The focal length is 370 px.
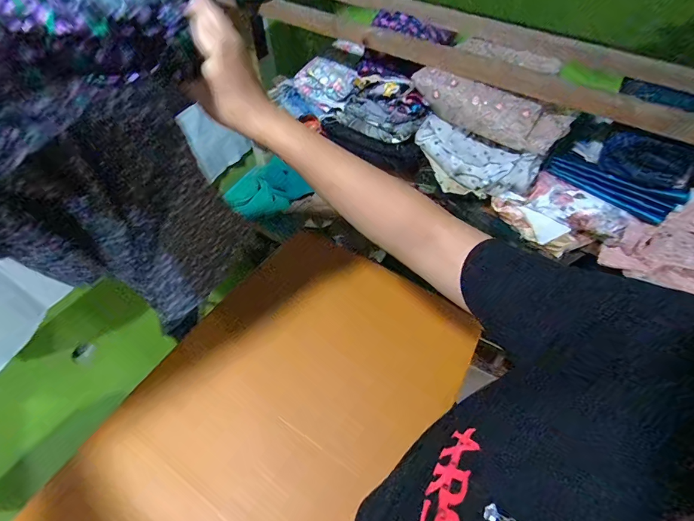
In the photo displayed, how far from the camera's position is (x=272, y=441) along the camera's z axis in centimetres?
60.9

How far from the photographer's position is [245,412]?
62.5 centimetres

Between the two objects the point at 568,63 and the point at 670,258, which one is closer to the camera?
the point at 670,258

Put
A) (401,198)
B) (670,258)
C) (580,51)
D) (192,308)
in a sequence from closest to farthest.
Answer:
(401,198), (670,258), (580,51), (192,308)

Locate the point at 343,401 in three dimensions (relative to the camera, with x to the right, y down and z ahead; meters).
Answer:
(-0.007, 0.243, 0.640)

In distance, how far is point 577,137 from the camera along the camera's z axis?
0.59 metres

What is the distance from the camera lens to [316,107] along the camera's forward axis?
79.1 centimetres

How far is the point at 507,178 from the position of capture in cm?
61.8

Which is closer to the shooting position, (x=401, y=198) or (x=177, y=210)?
(x=401, y=198)

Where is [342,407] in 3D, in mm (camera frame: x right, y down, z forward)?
(-8, 252, 637)

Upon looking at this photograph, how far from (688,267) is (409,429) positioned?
46.7cm

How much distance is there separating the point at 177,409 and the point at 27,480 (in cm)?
96.3

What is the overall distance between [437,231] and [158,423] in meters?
0.56

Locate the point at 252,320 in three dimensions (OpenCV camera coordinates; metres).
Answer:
(-0.181, 0.114, 0.708)

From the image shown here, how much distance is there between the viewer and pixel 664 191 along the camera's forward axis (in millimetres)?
567

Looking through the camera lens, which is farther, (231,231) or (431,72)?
(231,231)

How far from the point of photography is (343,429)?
0.62 metres

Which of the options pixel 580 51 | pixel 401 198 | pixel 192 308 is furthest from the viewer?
pixel 192 308

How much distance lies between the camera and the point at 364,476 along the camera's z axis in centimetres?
59.1

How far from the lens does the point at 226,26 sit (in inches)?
13.06

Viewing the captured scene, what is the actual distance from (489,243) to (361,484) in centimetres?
46.3

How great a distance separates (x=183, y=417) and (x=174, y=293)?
0.23m
